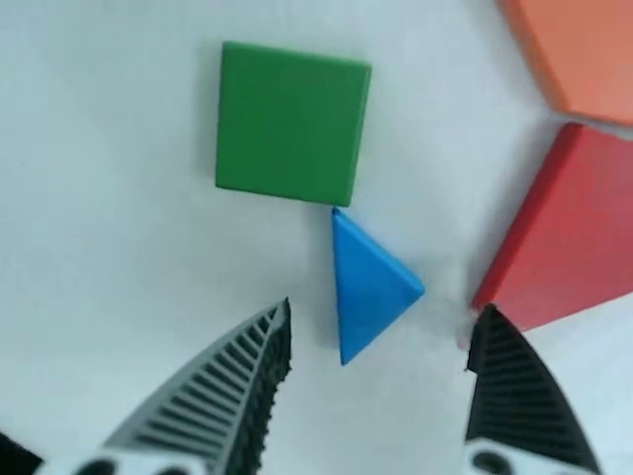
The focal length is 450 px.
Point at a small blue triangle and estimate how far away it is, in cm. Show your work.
Pixel: (369, 285)
Edge pixels: (336, 286), (421, 280)
Span in the image = sqrt((421 - 336)^2 + (286 - 280)^2) = 85 px
True span ≈ 2.4 cm
Distance from the camera = focal length * true span / span in the image = 450 * 2.4 / 85 = 12.7 cm
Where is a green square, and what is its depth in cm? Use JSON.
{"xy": [293, 124], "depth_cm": 10.8}
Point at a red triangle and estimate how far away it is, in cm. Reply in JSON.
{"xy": [568, 242], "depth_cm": 11.6}
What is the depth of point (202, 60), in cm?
11.5
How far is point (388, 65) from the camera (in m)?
0.113
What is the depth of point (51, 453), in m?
0.161
